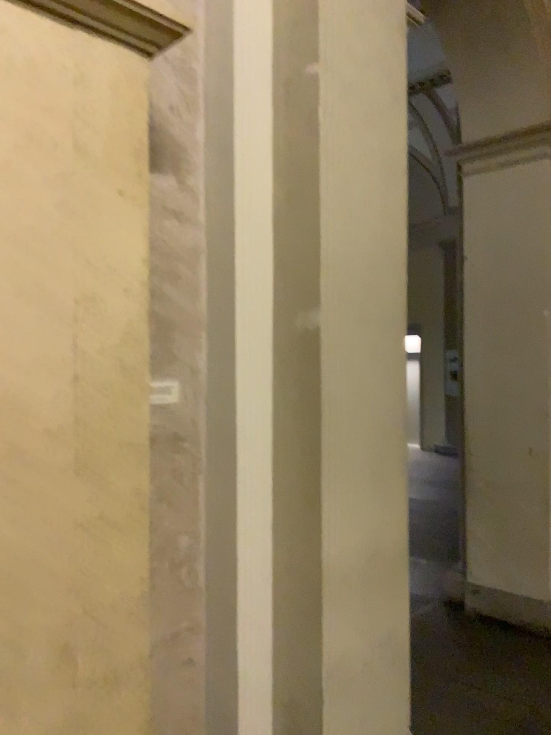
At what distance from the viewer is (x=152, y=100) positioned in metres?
1.98

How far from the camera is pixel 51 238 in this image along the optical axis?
4.90ft

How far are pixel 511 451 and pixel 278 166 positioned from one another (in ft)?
9.07

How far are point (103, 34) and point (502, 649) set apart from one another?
149 inches

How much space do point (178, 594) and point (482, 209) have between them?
3.30m

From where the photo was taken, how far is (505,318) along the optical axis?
13.4 feet

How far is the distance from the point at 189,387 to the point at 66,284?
26.6 inches

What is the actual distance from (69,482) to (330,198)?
1.23 metres

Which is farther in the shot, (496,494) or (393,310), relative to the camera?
(496,494)

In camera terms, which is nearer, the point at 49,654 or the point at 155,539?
the point at 49,654

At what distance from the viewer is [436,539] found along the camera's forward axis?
15.0 feet

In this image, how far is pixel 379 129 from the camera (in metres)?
2.31

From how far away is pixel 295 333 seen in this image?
2074 millimetres

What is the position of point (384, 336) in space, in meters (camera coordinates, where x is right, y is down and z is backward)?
(0.41, -0.11, -2.32)

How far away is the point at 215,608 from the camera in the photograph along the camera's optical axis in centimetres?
208

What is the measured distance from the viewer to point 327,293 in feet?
6.73

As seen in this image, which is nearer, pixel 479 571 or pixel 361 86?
pixel 361 86

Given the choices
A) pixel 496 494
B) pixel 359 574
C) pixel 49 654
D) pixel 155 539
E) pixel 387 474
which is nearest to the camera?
pixel 49 654

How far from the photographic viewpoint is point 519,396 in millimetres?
4023

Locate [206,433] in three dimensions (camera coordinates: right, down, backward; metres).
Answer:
(-0.24, 0.23, -2.09)

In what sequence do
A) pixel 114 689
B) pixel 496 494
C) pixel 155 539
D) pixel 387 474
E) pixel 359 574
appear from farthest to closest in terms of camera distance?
1. pixel 496 494
2. pixel 387 474
3. pixel 359 574
4. pixel 155 539
5. pixel 114 689

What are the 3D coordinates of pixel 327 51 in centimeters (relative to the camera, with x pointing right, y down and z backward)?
(17, -105, -207)

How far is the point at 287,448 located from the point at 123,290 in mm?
801
